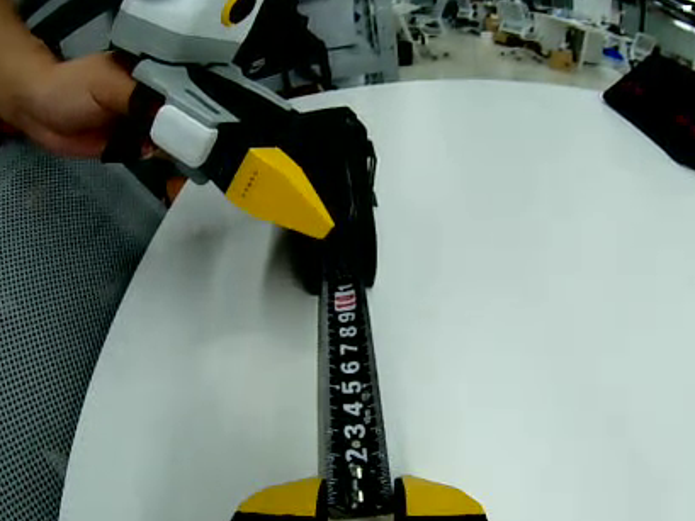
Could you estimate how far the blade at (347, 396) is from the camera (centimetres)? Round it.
13 cm
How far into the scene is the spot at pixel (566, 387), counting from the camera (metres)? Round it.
0.14 m
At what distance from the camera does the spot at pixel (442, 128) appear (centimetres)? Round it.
36 cm
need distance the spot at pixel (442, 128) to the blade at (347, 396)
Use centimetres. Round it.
32 cm
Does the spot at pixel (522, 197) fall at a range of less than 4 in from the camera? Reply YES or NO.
NO
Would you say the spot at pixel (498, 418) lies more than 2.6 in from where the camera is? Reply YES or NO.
YES
